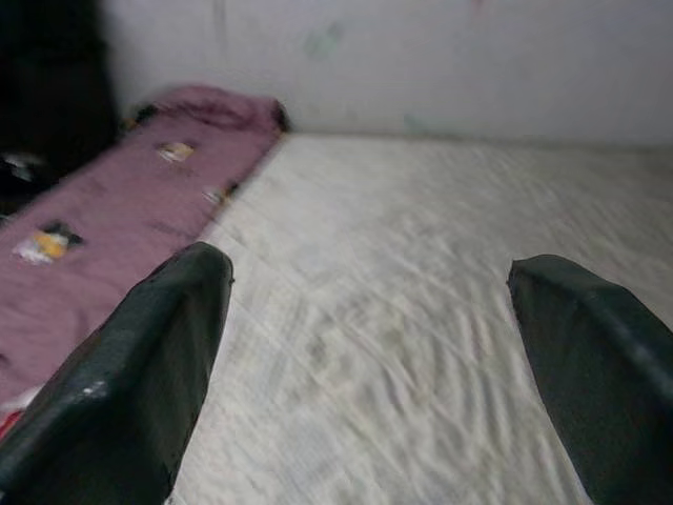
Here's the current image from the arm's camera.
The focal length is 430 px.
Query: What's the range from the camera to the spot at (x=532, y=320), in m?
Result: The camera sees the spot at (x=532, y=320) at a depth of 0.094 meters.
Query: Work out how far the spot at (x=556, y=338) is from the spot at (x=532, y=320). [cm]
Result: The distance separating the spot at (x=556, y=338) and the spot at (x=532, y=320) is roughly 1.1 centimeters.
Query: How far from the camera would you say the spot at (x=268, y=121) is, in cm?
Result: The z-distance from the camera to the spot at (x=268, y=121) is 127.3 centimeters.
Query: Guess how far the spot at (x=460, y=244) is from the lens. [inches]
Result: Relative to the camera, the spot at (x=460, y=244) sits at a depth of 33.5 inches.
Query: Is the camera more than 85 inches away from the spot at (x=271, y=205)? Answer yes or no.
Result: No.
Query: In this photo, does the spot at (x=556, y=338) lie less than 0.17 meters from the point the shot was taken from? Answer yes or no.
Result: Yes.
